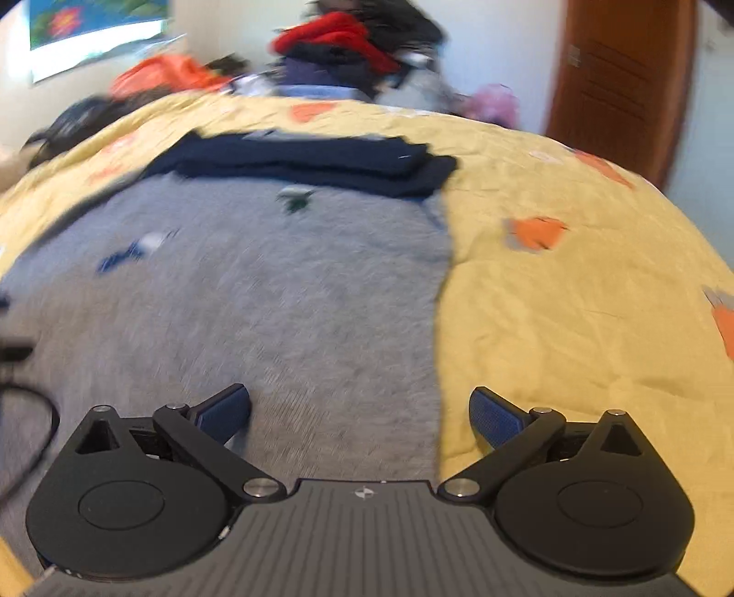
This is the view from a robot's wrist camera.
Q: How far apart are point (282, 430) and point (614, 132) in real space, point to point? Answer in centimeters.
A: Straight line: 254.3 centimeters.
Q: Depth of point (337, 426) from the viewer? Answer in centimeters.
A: Point (337, 426) sits about 14.1 centimeters away.
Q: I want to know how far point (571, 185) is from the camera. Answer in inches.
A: It's roughly 15.6 inches from the lens.
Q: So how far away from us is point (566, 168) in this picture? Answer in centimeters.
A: It's about 45.3 centimeters away.
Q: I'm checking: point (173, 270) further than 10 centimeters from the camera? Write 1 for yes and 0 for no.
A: 1
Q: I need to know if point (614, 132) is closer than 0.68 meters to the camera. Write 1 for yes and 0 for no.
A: 0
